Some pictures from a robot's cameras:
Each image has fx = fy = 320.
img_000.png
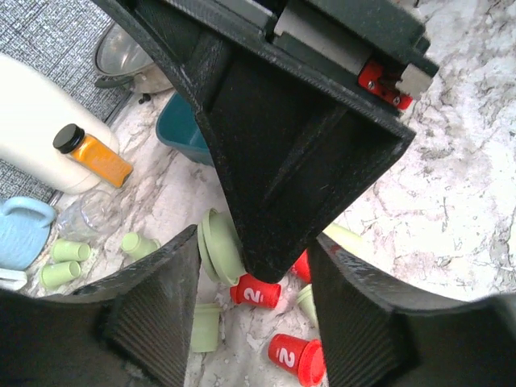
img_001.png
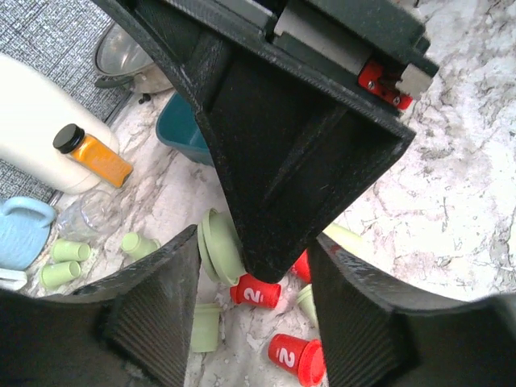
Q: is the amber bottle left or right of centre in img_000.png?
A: left
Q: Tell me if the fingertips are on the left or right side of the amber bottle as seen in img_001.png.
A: right
